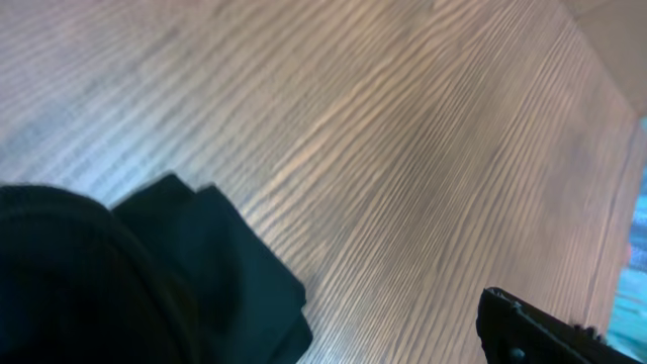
what is distance of the shirt at <217, 267> to the camera
Round it.
=> I'd estimate 8 in.
What's the distance from my viewpoint to point <575, 121>? Round it.
=> Estimated at 18 in.
From the camera, how far is point <235, 197>? Round it.
=> The depth is 9 in.
Which is nearer to the camera, would you say: point <337, 167> or point <118, 64>?
=> Point <118, 64> is in front.
I'm trying to figure out if point <527, 192> or point <234, 211> is closer to the camera. Which?
=> It looks like point <234, 211> is nearer.
